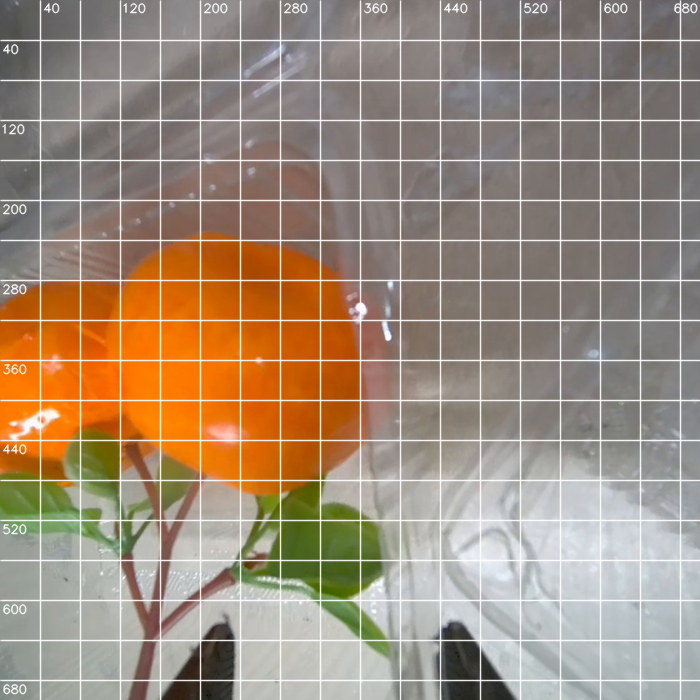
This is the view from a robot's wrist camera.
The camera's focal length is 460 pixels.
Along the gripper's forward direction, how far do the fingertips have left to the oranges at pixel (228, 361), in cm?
2.6

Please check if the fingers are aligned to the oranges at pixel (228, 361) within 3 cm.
no

